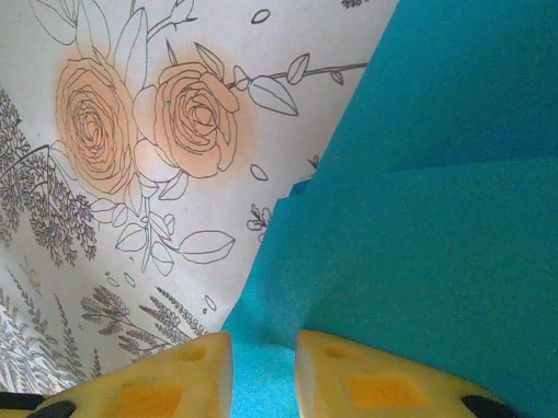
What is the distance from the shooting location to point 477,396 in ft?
0.214

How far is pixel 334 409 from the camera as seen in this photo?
0.062 metres

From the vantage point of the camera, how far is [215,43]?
0.084 metres

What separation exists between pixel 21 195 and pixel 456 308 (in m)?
0.158

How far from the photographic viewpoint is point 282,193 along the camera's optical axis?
8.6 centimetres

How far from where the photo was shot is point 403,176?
64 millimetres

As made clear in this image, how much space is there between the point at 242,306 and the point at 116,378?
0.032 m

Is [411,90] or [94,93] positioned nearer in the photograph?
[411,90]

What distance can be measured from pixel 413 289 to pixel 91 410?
5.1 centimetres

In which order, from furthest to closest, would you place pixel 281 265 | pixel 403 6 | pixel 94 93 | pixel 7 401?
1. pixel 7 401
2. pixel 94 93
3. pixel 281 265
4. pixel 403 6

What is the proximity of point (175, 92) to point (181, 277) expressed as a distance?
48mm

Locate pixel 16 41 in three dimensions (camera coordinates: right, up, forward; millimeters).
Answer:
(-83, 53, 129)

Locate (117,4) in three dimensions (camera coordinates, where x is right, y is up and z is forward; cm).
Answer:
(-3.8, 4.8, 9.7)

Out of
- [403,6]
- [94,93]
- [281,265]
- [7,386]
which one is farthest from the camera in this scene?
[7,386]

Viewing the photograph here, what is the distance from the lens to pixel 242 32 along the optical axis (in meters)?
0.080

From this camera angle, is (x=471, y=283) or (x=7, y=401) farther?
(x=7, y=401)

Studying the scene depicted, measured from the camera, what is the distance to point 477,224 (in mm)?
59

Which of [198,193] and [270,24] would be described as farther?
[198,193]

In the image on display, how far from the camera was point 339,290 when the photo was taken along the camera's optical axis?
7.8cm

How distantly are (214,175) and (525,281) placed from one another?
0.205 feet

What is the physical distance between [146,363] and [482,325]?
0.055 metres

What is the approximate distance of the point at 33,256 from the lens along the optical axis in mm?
170

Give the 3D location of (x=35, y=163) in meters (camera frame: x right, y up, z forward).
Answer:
(-0.085, 0.016, 0.145)
